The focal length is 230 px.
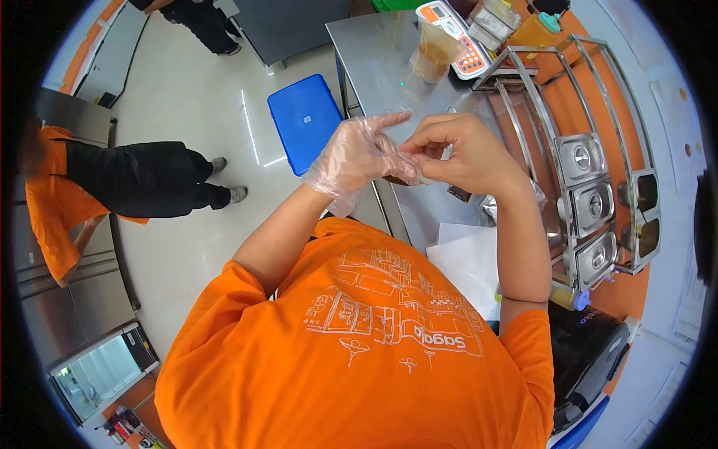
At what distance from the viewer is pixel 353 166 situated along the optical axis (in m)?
0.259

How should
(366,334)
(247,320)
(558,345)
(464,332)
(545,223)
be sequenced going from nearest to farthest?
1. (247,320)
2. (366,334)
3. (464,332)
4. (558,345)
5. (545,223)

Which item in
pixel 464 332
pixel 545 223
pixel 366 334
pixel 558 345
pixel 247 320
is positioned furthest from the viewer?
pixel 545 223

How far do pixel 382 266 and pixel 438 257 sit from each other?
260 millimetres

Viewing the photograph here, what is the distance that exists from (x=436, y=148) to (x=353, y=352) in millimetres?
248

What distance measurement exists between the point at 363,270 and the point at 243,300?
18.1 centimetres

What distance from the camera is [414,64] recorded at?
49.4 cm

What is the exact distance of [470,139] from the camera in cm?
19.3

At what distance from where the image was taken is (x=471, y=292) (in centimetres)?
56.1

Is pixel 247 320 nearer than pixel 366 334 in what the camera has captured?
Yes

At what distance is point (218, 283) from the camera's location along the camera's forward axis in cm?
25.2

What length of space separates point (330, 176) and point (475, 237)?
450 mm

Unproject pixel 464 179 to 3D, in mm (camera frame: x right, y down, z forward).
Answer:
(103, -49, 217)

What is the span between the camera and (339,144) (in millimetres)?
253

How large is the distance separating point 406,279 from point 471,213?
0.448 m

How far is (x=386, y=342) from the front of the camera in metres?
0.223

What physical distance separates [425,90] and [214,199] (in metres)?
1.339

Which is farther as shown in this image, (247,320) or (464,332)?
(464,332)

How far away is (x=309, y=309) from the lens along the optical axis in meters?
0.218

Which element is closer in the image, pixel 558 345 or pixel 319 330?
pixel 319 330

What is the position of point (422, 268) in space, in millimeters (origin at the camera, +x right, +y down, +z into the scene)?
(104, 74, 395)

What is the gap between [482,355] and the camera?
223 mm

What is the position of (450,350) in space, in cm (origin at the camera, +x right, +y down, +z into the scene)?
(10.1, 14.5, 22.7)
